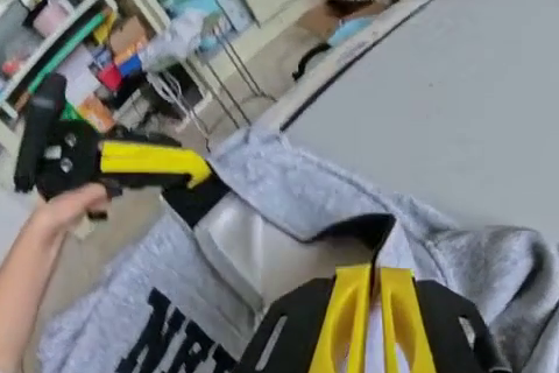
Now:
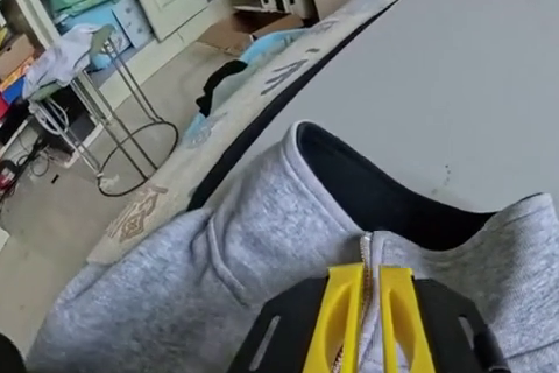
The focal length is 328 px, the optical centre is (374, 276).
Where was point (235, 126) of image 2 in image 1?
[313, 87]
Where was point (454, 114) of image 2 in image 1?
[456, 73]
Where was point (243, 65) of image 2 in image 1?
[328, 48]
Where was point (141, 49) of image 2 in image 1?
[243, 31]
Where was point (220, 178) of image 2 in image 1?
[298, 117]
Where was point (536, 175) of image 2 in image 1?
[502, 108]
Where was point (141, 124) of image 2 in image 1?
[245, 96]
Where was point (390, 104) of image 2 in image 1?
[414, 69]
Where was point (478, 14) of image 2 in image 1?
out of view
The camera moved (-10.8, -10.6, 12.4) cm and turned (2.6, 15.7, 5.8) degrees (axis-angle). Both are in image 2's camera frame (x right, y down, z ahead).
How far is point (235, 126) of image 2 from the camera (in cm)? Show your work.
Same point in image 1: (313, 87)
Lens distortion: too large to triangulate
Depth ≈ 34.0 cm
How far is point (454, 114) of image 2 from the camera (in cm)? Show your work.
Same point in image 1: (456, 73)
Lens distortion: too large to triangulate
Depth ≈ 29.8 cm
